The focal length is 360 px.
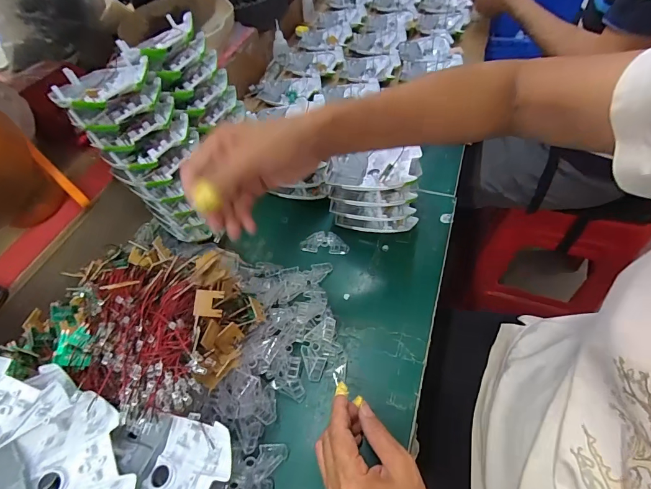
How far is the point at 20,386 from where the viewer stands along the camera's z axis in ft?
1.03

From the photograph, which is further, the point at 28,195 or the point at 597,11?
the point at 597,11

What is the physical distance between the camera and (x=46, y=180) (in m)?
0.44

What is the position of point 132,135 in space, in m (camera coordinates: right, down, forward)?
(-0.220, -0.124, 0.415)

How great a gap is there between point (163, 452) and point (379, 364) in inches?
8.63

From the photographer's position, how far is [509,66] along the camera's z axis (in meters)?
0.34

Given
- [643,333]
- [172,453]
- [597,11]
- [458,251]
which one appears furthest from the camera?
[458,251]

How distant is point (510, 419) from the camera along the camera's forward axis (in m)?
0.41

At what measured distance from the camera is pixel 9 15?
0.64 metres

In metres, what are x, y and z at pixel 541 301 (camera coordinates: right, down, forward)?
(0.586, 0.154, 0.987)

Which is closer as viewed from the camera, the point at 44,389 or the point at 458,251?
the point at 44,389

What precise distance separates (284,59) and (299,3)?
0.604 ft

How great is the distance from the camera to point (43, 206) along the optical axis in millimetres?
444

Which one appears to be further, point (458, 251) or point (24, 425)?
point (458, 251)

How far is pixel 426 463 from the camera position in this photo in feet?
1.72

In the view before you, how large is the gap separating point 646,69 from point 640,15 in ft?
1.24

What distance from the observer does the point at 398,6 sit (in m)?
0.85

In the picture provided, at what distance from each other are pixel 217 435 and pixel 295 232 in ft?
0.98

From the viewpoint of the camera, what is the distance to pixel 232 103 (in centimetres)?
50.9

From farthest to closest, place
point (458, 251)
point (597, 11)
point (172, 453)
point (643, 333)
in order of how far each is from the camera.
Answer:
point (458, 251) → point (597, 11) → point (172, 453) → point (643, 333)

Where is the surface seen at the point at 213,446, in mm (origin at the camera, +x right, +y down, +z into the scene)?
(-90, 163, 293)

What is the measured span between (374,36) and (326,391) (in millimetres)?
740

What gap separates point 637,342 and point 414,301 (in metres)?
0.31
